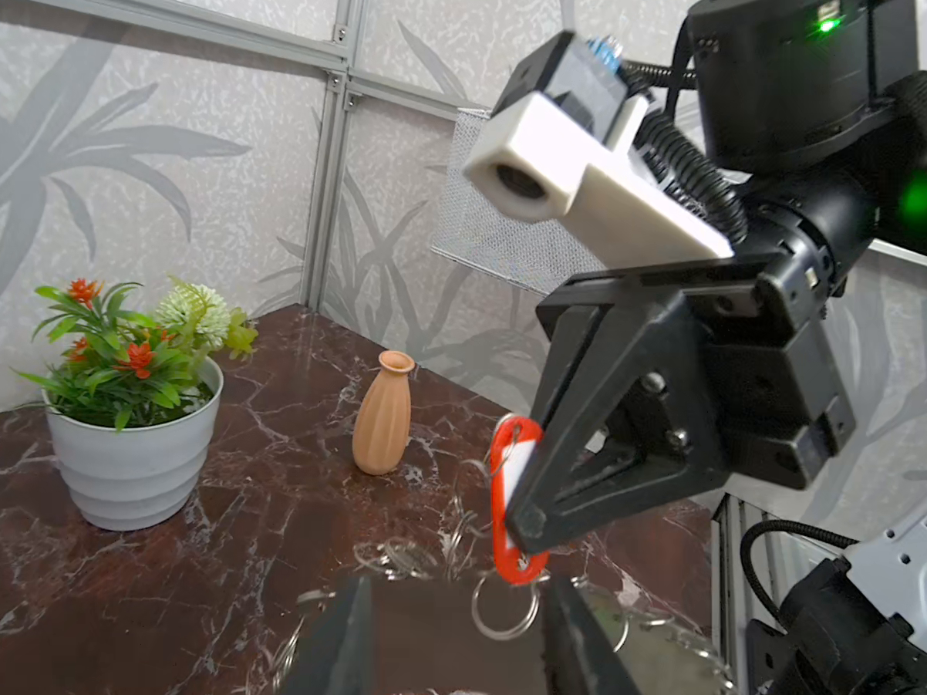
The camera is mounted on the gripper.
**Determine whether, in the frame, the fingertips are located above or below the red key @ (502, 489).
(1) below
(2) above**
(1)

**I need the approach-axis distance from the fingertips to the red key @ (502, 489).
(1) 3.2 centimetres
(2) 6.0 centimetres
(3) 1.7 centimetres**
(2)

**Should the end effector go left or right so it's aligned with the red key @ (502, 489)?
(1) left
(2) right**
(2)

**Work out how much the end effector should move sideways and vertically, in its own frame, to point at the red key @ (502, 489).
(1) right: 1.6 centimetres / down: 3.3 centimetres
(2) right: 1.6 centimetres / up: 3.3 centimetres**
(1)

